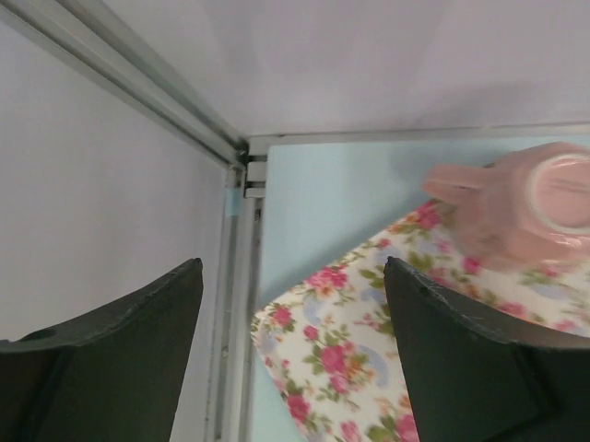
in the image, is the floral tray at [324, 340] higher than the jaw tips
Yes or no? No.
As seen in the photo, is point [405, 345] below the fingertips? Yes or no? Yes.
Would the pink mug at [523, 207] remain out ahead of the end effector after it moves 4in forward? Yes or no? no
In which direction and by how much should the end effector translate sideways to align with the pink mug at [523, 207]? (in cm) Close to 13.0cm right.
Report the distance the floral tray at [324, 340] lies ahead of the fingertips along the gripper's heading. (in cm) Approximately 4.6cm.
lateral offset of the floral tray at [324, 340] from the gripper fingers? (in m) My estimate is 0.027m right.
